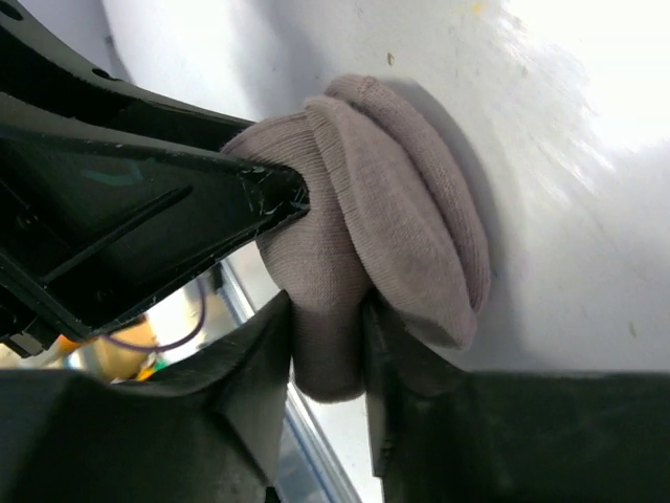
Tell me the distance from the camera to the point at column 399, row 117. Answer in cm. roughly 10.4 centimeters
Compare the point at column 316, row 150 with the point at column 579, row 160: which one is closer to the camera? the point at column 579, row 160
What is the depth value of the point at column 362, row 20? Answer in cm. roughly 10.9 centimeters
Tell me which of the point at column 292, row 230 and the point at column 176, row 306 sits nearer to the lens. the point at column 292, row 230
